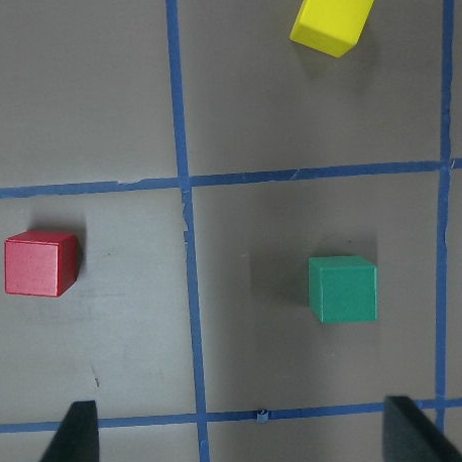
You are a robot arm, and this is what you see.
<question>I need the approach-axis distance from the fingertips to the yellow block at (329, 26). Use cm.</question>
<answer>The yellow block at (329, 26) is 23.5 cm ahead.</answer>
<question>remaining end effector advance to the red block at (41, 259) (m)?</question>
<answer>Still 0.244 m.</answer>
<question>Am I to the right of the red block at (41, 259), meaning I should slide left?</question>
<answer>Yes</answer>
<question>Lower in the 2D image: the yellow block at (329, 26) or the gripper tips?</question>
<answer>The gripper tips are lower in the 2D image.</answer>
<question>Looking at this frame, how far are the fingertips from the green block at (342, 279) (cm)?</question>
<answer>26.8 cm from the fingertips.</answer>
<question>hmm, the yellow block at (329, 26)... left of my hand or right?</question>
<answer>My answer: right.</answer>
